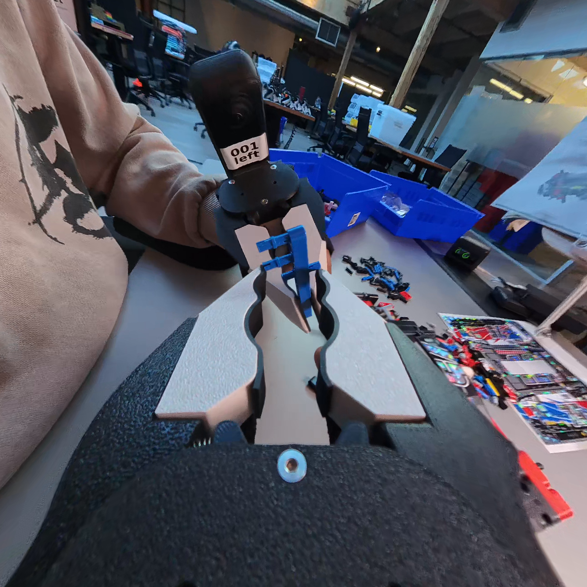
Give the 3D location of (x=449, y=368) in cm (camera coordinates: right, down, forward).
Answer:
(12.9, 6.2, 20.3)

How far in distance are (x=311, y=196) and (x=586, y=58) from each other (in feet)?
19.108

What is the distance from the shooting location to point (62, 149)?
0.737ft

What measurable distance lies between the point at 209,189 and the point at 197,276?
10.7 centimetres

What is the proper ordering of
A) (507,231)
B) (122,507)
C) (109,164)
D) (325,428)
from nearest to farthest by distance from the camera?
(122,507), (325,428), (109,164), (507,231)

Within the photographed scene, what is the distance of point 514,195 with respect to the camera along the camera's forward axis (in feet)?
1.425

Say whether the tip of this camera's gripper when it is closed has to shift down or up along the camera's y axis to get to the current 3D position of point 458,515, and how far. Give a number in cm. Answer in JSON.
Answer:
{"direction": "down", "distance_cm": 5.3}

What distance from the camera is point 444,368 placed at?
20.1cm

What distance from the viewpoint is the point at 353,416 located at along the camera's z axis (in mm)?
68

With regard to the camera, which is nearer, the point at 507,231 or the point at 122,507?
the point at 122,507

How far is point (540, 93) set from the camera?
3.878m

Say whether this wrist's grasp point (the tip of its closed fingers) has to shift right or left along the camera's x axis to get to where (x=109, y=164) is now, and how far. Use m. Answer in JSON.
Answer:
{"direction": "left", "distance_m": 0.226}

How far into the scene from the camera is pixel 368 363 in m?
0.077

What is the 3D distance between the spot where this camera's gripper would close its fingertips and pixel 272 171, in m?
0.119

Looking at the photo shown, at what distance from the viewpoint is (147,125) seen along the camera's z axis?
334mm

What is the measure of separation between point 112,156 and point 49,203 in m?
0.142

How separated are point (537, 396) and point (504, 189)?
537.6 cm

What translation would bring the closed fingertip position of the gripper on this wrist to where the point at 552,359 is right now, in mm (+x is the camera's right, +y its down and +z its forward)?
(400, 116, 227)

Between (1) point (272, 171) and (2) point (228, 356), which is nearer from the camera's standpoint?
(2) point (228, 356)

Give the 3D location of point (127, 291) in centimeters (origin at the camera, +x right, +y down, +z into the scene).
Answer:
(-17.1, -0.2, 25.3)

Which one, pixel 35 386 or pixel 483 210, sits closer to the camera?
pixel 35 386

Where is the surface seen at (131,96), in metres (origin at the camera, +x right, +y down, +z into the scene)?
(-2.418, -2.933, 3.665)

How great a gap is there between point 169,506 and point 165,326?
0.215 m

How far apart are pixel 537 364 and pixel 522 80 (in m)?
6.184

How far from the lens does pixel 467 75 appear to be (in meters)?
4.847

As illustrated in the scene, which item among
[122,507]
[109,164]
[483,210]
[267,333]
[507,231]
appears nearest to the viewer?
[122,507]

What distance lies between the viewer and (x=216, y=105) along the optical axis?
0.522 ft
